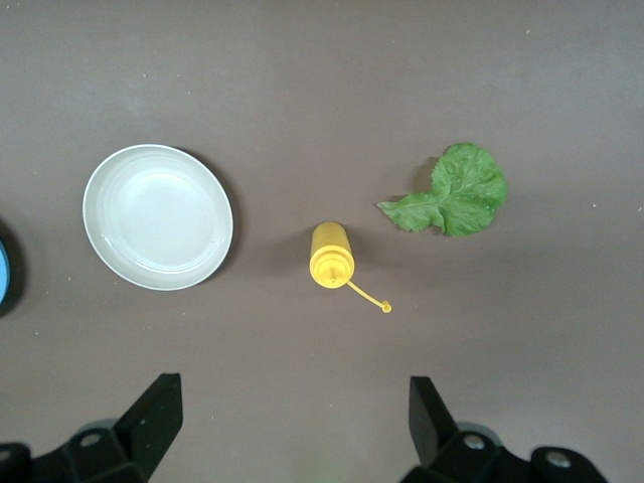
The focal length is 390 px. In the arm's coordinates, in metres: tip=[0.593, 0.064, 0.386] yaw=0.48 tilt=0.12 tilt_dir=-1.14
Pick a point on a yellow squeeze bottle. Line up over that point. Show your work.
Yellow squeeze bottle: pixel (332, 266)
Where the gripper would land: (315, 221)
Gap right in the image ≈ 0.020 m
Gap up in the image ≈ -0.020 m
Image right, in the arm's axes = (cos(yaw), sin(yaw)) = (cos(0.48), sin(0.48)) = (0.887, 0.462)
Image up, in the arm's axes = (-sin(yaw), cos(yaw)) = (-0.462, 0.887)
Move = gap right * image right + gap up * image up = 0.020 * (0.887, 0.462) + (-0.020) * (-0.462, 0.887) = (0.027, -0.009) m
Target = tip + move = (0.593, 0.064) + (0.027, -0.009) = (0.620, 0.055) m
Distance to move = sqrt(0.027^2 + (-0.009)^2) = 0.028 m
Lined up already (within 0.02 m)? 0.028 >= 0.02, so no
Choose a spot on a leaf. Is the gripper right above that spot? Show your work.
Leaf: pixel (464, 198)
Where the gripper would land: (315, 221)
Gap right in the image ≈ 0.201 m
Gap up in the image ≈ 0.031 m
Image right, in the arm's axes = (cos(yaw), sin(yaw)) = (cos(0.48), sin(0.48)) = (0.887, 0.462)
Image up, in the arm's axes = (-sin(yaw), cos(yaw)) = (-0.462, 0.887)
Move = gap right * image right + gap up * image up = 0.201 * (0.887, 0.462) + 0.031 * (-0.462, 0.887) = (0.164, 0.120) m
Target = tip + move = (0.593, 0.064) + (0.164, 0.120) = (0.757, 0.184) m
Distance to move = sqrt(0.164^2 + 0.120^2) = 0.203 m
Lined up (within 0.02 m)? 0.203 >= 0.02, so no
